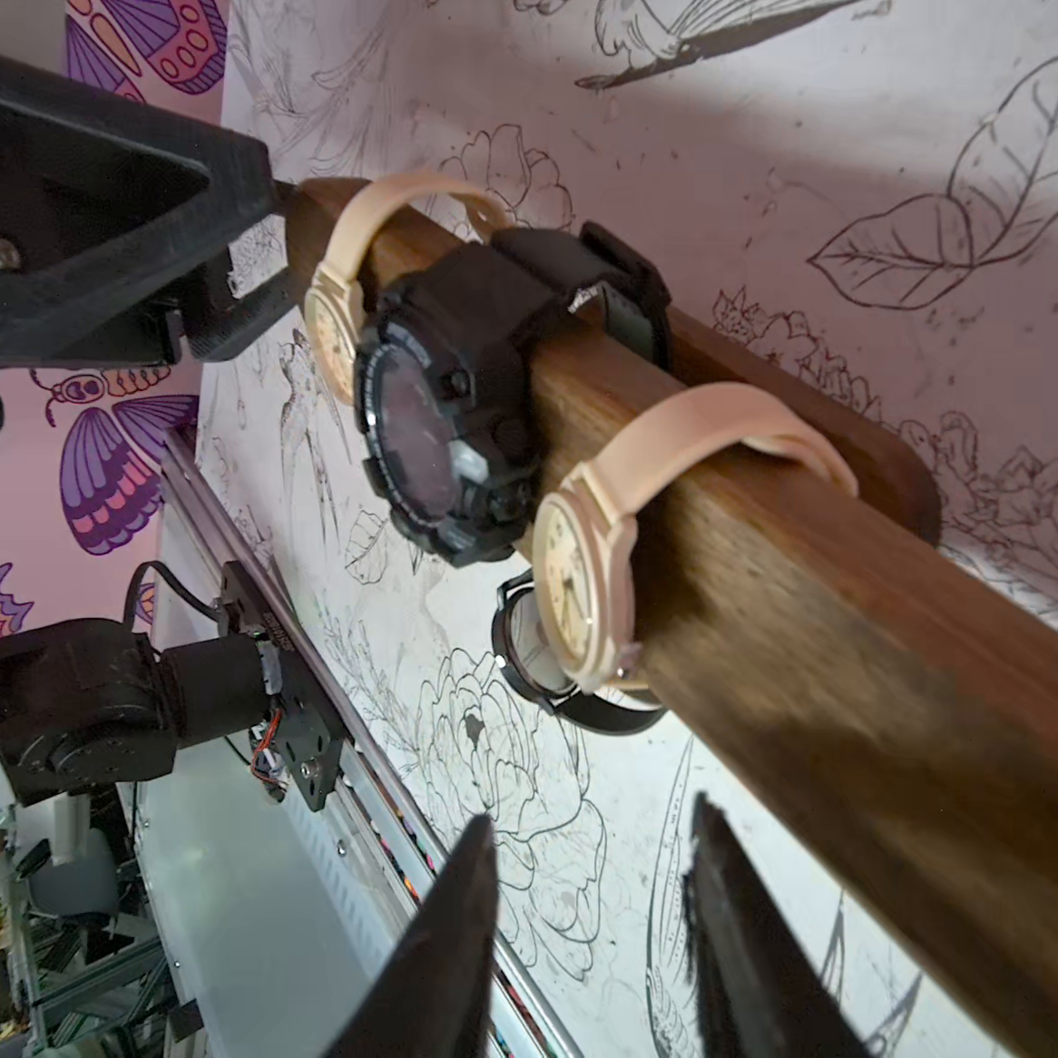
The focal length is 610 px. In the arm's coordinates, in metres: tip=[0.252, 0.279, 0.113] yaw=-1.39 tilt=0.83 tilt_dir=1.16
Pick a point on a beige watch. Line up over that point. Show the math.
Beige watch: at (585, 519)
Going straight down, the gripper lands at: (846, 685)
Error right in the image ≈ -0.007 m
Error up in the image ≈ 0.048 m
Image right, in the arm's axes = (cos(yaw), sin(yaw)) = (cos(-1.39), sin(-1.39)) = (0.180, -0.984)
Image up, in the arm's axes = (-sin(yaw), cos(yaw)) = (0.984, 0.180)
Move = error right × image right + error up × image up = -0.007 × (0.180, -0.984) + 0.048 × (0.984, 0.180) = (0.046, 0.016) m
Goal = tip + move = (0.252, 0.279) + (0.046, 0.016) = (0.298, 0.295) m
Distance to move = √(0.046² + 0.016²) = 0.049 m
Lined up before the move (within 0.02 m)? 0.049 ≥ 0.02, so no
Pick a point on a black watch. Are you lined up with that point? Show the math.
Black watch: at (458, 322)
Going straight down, the gripper lands at: (846, 685)
Error right in the image ≈ -0.038 m
Error up in the image ≈ 0.081 m
Image right, in the arm's axes = (cos(yaw), sin(yaw)) = (cos(-1.39), sin(-1.39)) = (0.180, -0.984)
Image up, in the arm's axes = (-sin(yaw), cos(yaw)) = (0.984, 0.180)
Move = error right × image right + error up × image up = -0.038 × (0.180, -0.984) + 0.081 × (0.984, 0.180) = (0.073, 0.052) m
Goal = tip + move = (0.252, 0.279) + (0.073, 0.052) = (0.325, 0.331) m
Distance to move = √(0.073² + 0.052²) = 0.090 m
Lined up (within 0.02 m)? 0.090 ≥ 0.02, so no
